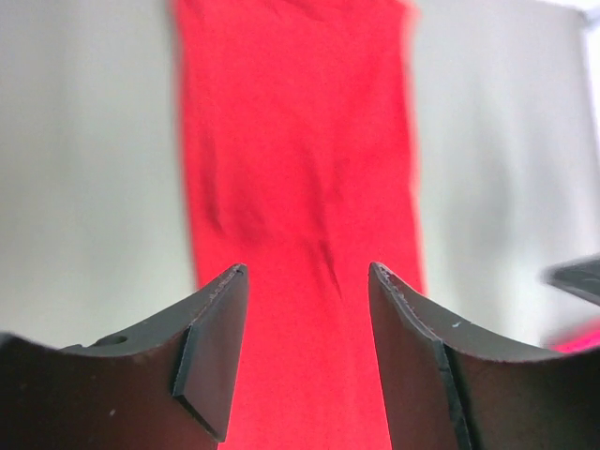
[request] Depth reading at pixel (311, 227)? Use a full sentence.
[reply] Relative to the camera, pixel (311, 227) sits at a depth of 0.322 m.
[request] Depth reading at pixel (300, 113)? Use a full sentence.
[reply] Relative to the camera, pixel (300, 113) sits at a depth of 0.325 m.
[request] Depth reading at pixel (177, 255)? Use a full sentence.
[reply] Relative to the camera, pixel (177, 255) sits at a depth of 0.282 m.
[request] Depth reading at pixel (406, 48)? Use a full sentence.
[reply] Relative to the camera, pixel (406, 48) sits at a depth of 0.398 m.
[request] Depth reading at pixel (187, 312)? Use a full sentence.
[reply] Relative to the camera, pixel (187, 312) sits at a depth of 0.094 m.
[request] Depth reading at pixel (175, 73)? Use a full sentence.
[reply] Relative to the camera, pixel (175, 73) sits at a depth of 0.289 m.
